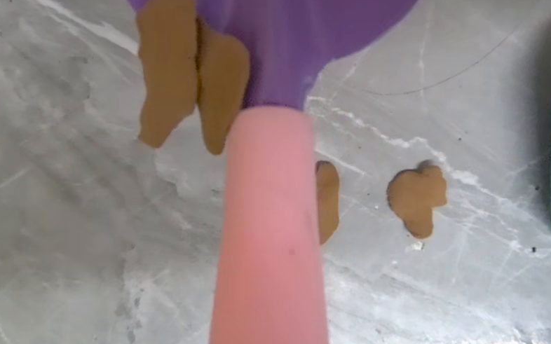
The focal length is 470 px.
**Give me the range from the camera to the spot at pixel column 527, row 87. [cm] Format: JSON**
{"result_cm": 19.9}

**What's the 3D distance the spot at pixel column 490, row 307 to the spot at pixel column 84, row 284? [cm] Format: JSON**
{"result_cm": 16.6}

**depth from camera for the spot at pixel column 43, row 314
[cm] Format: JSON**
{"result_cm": 18.7}

